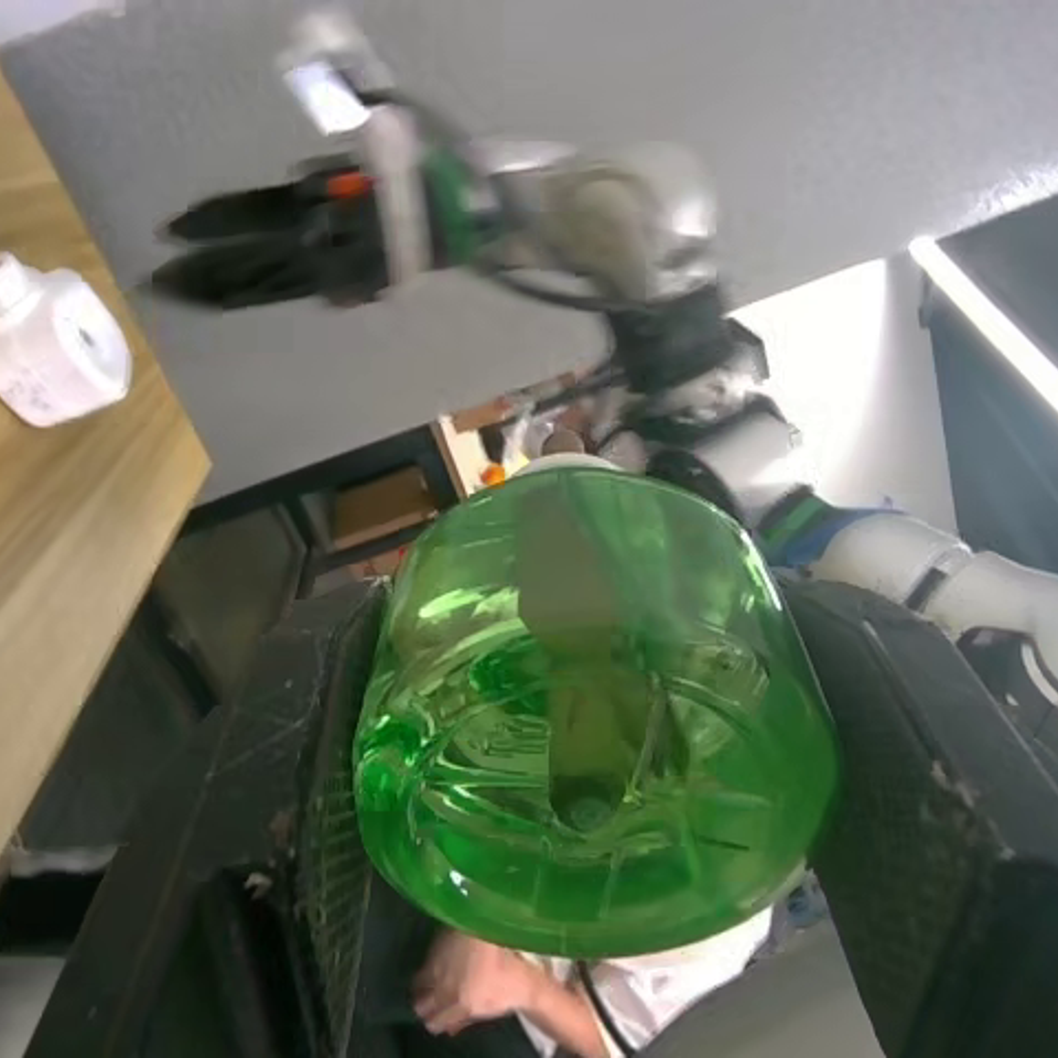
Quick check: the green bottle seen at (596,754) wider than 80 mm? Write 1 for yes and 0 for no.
0
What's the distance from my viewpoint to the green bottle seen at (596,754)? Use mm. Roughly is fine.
75 mm
